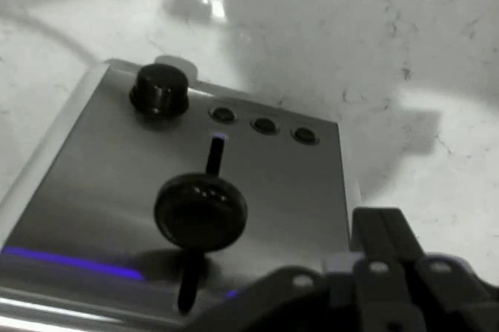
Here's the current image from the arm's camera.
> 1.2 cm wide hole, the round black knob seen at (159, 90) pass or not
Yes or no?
No
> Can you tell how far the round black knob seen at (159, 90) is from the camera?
~26.2 cm
